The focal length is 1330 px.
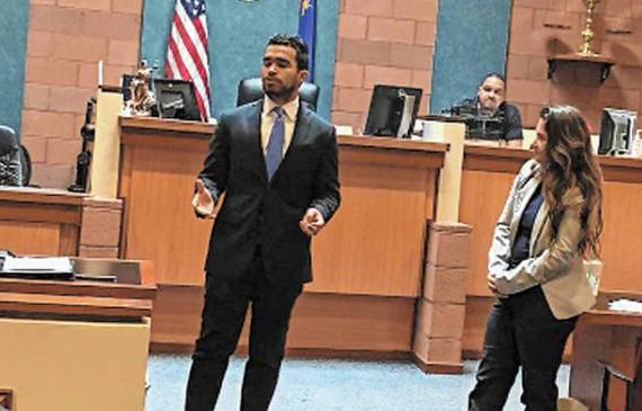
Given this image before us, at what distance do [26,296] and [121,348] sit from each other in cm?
25

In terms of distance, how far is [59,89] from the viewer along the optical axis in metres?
9.27

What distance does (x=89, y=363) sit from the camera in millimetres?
3012

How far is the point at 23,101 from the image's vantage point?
923 cm

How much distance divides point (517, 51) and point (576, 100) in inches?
23.7

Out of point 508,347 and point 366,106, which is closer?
point 508,347

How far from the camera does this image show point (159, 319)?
22.0 ft

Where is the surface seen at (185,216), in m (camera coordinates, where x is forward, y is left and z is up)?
(6.56, 0.67, -0.06)

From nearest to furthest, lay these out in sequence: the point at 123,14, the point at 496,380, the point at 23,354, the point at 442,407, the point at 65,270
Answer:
the point at 23,354 < the point at 65,270 < the point at 496,380 < the point at 442,407 < the point at 123,14

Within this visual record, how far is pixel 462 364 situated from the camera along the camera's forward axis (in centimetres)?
698

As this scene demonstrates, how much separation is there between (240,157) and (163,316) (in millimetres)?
2227

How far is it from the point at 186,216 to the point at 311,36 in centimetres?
330

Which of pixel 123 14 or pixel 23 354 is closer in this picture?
pixel 23 354

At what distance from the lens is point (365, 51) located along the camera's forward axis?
982cm

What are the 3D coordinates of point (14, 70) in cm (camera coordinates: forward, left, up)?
(920, 214, 95)

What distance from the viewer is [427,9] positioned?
9931mm

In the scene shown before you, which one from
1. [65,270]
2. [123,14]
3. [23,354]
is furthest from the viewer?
[123,14]

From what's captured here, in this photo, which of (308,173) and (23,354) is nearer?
(23,354)

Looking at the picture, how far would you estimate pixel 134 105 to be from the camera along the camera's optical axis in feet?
22.2

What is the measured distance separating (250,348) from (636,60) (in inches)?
253

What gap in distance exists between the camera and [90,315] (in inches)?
119

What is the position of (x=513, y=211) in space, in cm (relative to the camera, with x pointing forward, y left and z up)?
(455, -65, -2)

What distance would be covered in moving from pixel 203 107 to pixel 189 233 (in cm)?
263
